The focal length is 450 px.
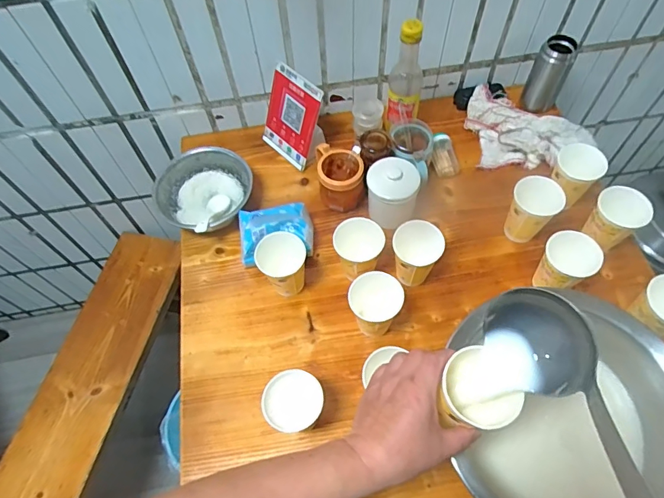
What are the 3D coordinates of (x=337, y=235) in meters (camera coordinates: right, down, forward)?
(0.009, -0.022, 0.703)

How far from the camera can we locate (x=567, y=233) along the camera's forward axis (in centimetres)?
67.2

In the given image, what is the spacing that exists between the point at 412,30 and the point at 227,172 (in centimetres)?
42.3

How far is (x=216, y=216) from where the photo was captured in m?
0.798

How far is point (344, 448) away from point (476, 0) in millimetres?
779

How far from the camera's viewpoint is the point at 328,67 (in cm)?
88.1

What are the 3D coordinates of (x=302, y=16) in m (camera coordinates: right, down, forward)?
(-0.051, -0.407, 0.783)

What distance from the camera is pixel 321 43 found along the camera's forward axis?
2.739 ft

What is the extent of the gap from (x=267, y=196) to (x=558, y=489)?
662mm

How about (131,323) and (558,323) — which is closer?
(558,323)

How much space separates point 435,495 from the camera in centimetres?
60.5

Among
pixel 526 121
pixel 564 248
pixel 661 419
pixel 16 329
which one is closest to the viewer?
pixel 661 419

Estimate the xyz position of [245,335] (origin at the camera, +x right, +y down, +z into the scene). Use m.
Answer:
(-0.142, 0.141, 0.733)

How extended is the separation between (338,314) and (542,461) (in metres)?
0.351

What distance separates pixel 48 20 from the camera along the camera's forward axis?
75.6 cm

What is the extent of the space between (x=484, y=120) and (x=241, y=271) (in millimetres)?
568

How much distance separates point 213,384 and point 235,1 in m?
0.627

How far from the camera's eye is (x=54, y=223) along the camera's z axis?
115.2 cm

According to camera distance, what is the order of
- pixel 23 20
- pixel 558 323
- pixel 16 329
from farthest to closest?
pixel 16 329 → pixel 23 20 → pixel 558 323

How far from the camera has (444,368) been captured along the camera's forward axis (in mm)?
429

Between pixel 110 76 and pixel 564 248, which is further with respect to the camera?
pixel 110 76

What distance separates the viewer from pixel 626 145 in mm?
1245

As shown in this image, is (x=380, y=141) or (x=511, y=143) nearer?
(x=380, y=141)
